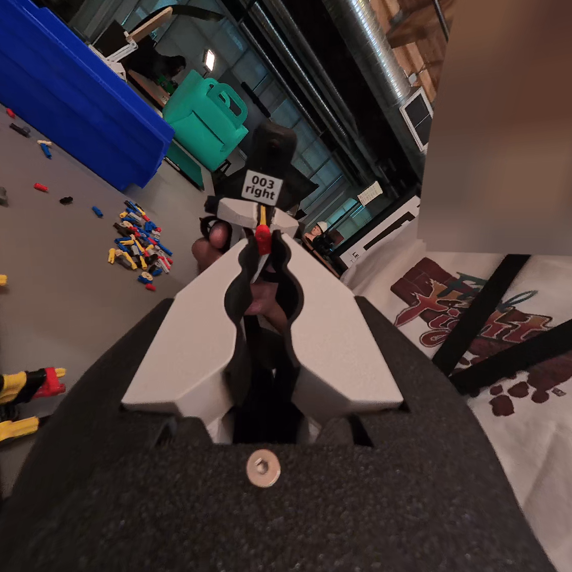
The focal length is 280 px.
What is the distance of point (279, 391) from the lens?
312 millimetres

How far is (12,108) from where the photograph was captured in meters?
0.31

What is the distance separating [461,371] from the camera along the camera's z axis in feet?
0.74

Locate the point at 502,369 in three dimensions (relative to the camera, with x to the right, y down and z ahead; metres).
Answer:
(0.149, 0.058, 0.210)

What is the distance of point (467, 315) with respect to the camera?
248 mm

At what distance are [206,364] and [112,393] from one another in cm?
2.2

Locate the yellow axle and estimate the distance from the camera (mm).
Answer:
[263, 216], 166 mm

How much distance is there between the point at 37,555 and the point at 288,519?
0.04 m

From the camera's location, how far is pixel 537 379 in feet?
0.66

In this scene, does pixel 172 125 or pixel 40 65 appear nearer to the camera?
pixel 40 65

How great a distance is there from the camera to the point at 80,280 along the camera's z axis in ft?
0.74

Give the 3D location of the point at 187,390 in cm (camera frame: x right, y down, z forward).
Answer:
(-2.4, 2.5, 6.6)

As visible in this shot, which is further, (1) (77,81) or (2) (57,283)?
(1) (77,81)

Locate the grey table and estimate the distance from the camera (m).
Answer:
[53,264], 0.213 m

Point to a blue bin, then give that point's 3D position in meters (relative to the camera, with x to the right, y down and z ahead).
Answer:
(42, 58), at (-0.281, -0.260, 0.290)

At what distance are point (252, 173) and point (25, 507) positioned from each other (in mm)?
285

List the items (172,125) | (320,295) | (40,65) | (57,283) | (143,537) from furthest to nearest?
(172,125)
(40,65)
(57,283)
(320,295)
(143,537)

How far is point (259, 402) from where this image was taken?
0.897ft

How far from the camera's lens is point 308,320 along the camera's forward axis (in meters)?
0.09

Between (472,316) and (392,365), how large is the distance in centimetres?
21.0
